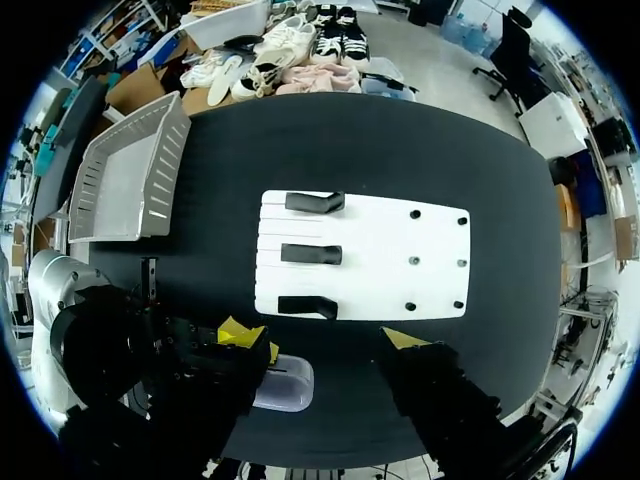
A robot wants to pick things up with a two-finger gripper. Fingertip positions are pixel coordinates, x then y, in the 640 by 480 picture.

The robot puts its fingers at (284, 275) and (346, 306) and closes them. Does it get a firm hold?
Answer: No

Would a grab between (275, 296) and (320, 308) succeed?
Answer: No

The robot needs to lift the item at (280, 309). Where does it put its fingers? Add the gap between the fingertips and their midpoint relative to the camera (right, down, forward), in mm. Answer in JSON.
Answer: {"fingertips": [[307, 319], [308, 286]], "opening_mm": 41, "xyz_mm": [-19, 63, 248]}

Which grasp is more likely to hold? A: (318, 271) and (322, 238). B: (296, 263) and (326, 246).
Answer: A

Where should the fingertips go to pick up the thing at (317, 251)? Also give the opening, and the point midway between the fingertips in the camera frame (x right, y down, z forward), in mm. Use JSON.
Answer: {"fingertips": [[310, 272], [312, 237]], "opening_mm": 41, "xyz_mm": [-16, 5, 251]}

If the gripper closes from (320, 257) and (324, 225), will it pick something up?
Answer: No

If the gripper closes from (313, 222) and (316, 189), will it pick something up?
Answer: Yes

